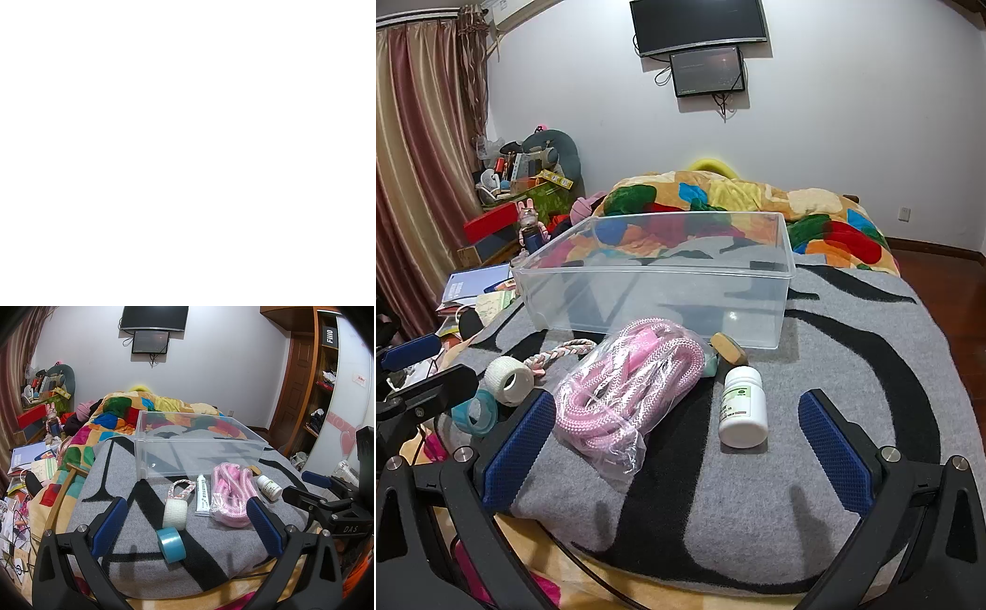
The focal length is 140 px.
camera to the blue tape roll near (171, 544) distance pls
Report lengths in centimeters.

Close to 11cm.

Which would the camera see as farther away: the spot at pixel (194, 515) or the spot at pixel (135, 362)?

I think the spot at pixel (135, 362).

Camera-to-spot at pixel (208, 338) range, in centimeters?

The depth is 131cm.

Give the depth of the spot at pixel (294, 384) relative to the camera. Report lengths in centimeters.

Somewhere near 157cm.

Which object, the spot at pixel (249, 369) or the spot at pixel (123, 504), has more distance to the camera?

The spot at pixel (249, 369) is more distant.

